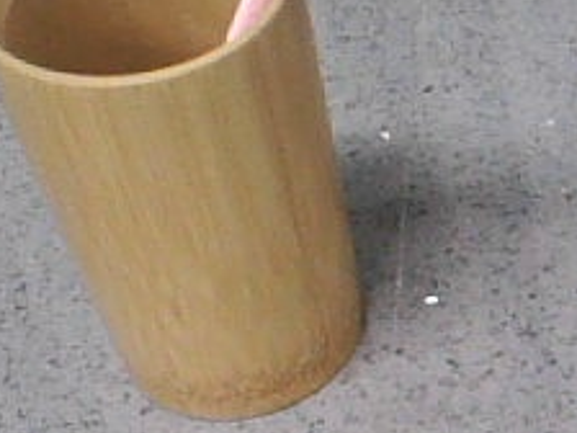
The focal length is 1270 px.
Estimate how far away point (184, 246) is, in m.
0.32
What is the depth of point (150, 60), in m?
0.35
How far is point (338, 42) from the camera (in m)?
0.49
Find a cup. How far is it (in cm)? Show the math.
Location: (176, 148)
Opposite edges: (54, 206), (321, 84)
Apparent span = √((321 - 54)² + (206 - 84)²) = 294 px
True span ≈ 7.3 cm
Depth = focal length × true span / apparent span = 1270 × 7.3 / 294 = 31.5 cm
